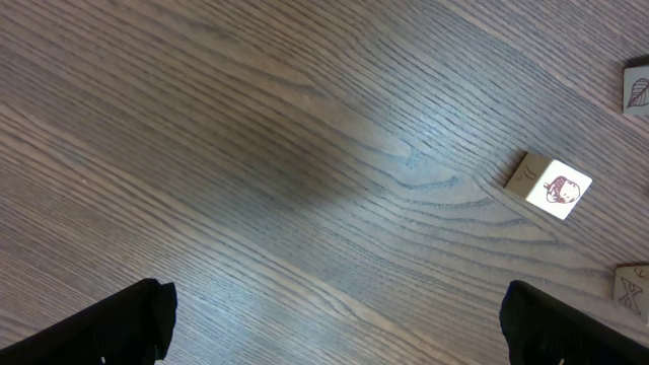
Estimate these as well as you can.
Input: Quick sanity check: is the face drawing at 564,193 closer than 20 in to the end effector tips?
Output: Yes.
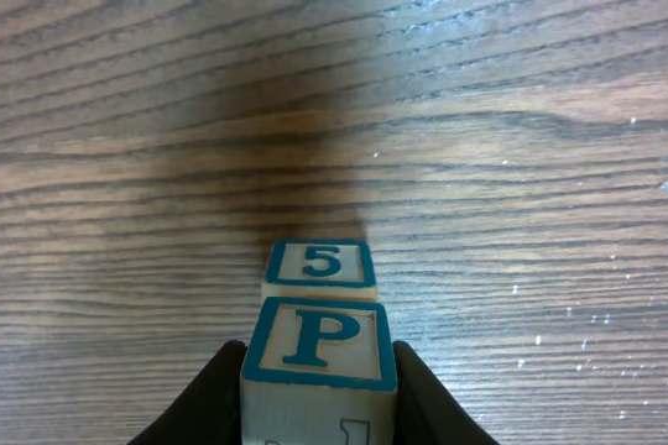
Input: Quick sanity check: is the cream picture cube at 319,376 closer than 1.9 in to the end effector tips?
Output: Yes.
